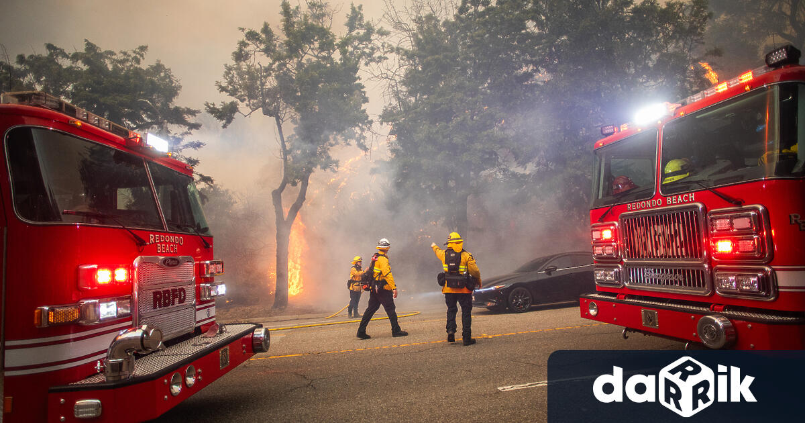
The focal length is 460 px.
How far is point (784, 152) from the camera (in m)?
3.861
